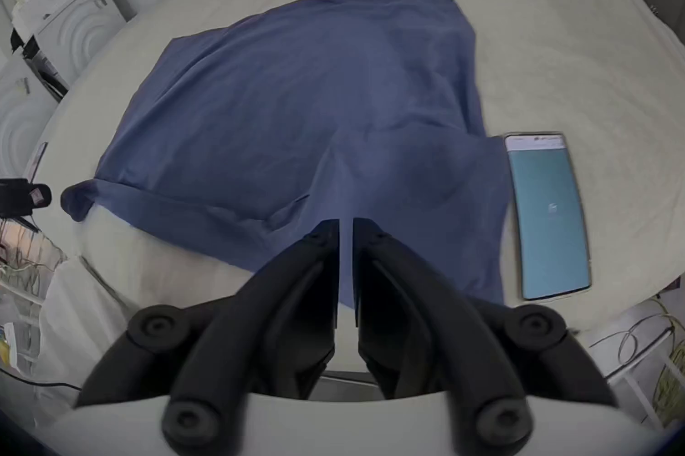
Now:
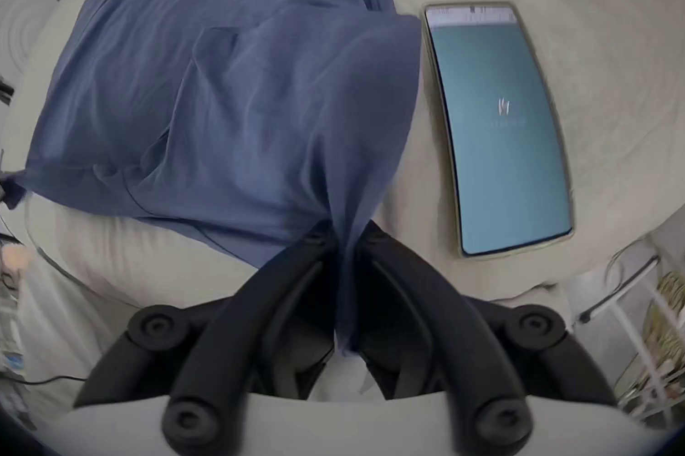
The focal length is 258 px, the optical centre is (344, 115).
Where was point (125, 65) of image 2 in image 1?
[240, 128]
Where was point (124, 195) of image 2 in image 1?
[241, 245]
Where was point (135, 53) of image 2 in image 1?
[251, 119]
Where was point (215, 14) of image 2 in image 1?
[340, 108]
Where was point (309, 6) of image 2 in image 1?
[427, 123]
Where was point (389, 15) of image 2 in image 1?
[483, 139]
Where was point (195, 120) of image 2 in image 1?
[331, 197]
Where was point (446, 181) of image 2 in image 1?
[514, 254]
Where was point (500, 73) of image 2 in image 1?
[550, 184]
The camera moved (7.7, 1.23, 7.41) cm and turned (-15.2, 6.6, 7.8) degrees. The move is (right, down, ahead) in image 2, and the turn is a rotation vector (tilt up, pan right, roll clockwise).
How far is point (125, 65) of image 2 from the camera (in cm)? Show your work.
Match in image 1: (240, 128)
Lens distortion: too large to triangulate
Estimated depth ~ 22.5 cm
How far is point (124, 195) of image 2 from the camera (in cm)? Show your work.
Match in image 1: (241, 245)
Lens distortion: too large to triangulate
Estimated depth ~ 16.4 cm
